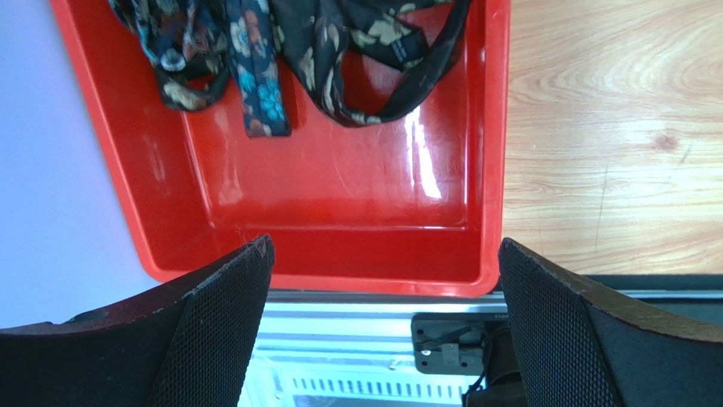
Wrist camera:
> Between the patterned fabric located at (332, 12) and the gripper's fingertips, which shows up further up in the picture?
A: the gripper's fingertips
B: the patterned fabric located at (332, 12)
B
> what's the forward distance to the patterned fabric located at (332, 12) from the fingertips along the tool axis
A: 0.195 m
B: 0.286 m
A
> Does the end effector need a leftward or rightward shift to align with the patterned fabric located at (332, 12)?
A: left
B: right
A
